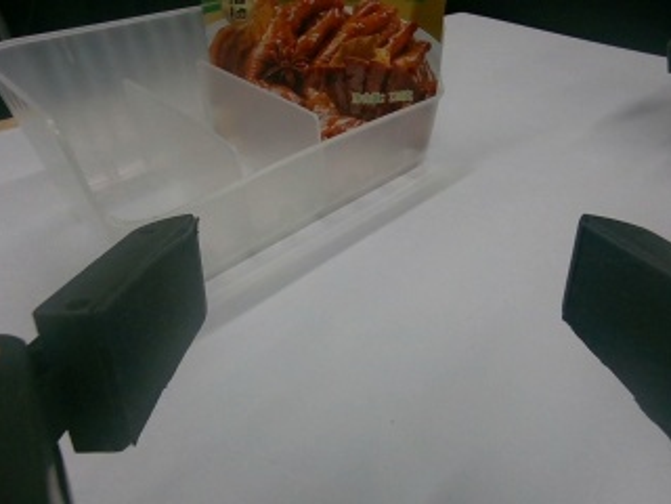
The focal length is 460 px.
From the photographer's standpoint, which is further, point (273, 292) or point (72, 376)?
point (273, 292)

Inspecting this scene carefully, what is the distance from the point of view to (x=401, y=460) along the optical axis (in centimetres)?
16.2

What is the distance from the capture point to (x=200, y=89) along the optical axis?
12.91 inches

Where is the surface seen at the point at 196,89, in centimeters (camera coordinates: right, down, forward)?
(-9.8, -11.5, 32.6)

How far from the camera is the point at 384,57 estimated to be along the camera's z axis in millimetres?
291

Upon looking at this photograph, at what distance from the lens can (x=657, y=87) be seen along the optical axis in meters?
0.457

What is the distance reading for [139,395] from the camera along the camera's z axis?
7.4 centimetres

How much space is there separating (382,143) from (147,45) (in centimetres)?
16.2

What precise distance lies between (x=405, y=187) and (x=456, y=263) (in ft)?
0.259

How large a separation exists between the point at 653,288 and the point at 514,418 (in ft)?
0.384

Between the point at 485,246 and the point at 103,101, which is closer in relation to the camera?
the point at 485,246

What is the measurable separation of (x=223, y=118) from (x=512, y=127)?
23.6cm

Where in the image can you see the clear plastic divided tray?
(258, 200)

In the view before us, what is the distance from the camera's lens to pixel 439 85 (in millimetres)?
303

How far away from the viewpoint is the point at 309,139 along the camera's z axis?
0.261 meters

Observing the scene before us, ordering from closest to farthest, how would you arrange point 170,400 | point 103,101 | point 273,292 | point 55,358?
point 55,358
point 170,400
point 273,292
point 103,101

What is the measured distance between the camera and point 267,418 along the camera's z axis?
17.7 cm

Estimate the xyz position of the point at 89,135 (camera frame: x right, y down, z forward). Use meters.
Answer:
(-0.157, -0.074, 0.297)
